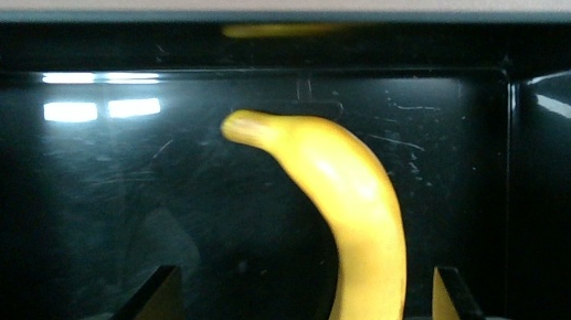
Before approaching the banana at (325, 159), the arm must first move 6 millimetres right and 45 millimetres up.
Moving straight along its axis, the tool tip reaches the level of the banana at (325, 159) after 41 millimetres.
